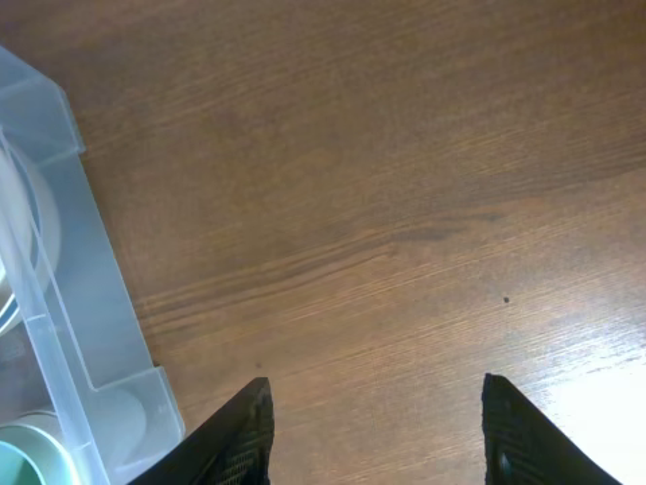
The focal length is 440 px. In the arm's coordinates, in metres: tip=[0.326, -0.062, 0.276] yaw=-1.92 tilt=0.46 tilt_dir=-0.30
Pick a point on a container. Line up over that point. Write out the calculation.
Container: at (73, 371)
Going straight down, the gripper lands at: (377, 293)
Offset right in the picture ~ -0.186 m
Offset up in the picture ~ -0.040 m
Picture right, in the arm's axes = (cos(yaw), sin(yaw)) = (cos(-1.92), sin(-1.92)) = (-0.342, -0.940)
Picture up, in the arm's axes = (-sin(yaw), cos(yaw)) = (0.940, -0.342)
Move = offset right * picture right + offset up * picture up = -0.186 * (-0.342, -0.940) + (-0.040) * (0.940, -0.342) = (0.026, 0.189) m
Goal = tip + move = (0.326, -0.062) + (0.026, 0.189) = (0.352, 0.127) m
Distance to move = sqrt(0.026**2 + 0.189**2) = 0.191 m
Already lined up (within 0.02 m)? 0.191 >= 0.02, so no
